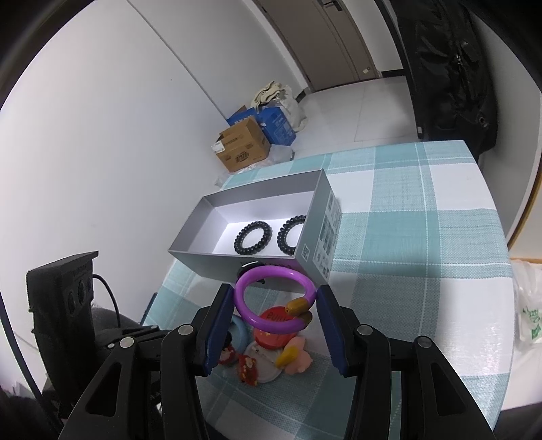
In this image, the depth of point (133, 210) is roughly 82.4 cm.
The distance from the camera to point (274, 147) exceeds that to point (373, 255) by 101.1 cm.
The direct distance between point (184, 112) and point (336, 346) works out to 129.6 cm.
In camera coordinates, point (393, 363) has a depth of 6.1 cm.
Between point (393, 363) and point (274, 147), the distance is 126.3 cm.
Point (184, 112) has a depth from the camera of 96.8 cm.
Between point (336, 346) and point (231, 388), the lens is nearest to point (336, 346).
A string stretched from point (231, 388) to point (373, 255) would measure 17.8 cm.
